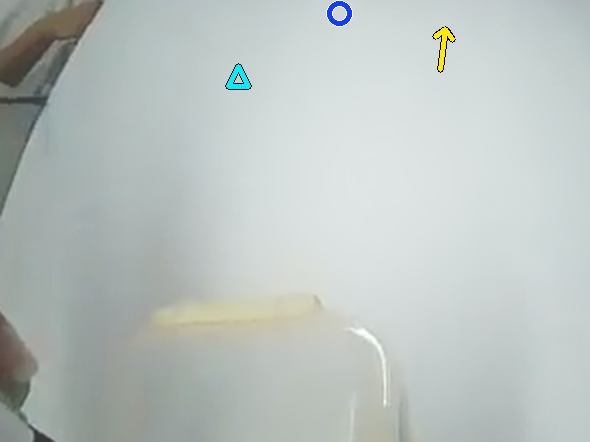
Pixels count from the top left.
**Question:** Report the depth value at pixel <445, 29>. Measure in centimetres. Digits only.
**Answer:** 30.1

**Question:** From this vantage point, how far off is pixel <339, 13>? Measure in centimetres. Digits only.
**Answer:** 33.8

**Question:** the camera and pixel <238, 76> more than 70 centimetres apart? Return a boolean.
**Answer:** False

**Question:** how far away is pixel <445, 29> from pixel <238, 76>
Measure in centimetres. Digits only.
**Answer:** 16.4

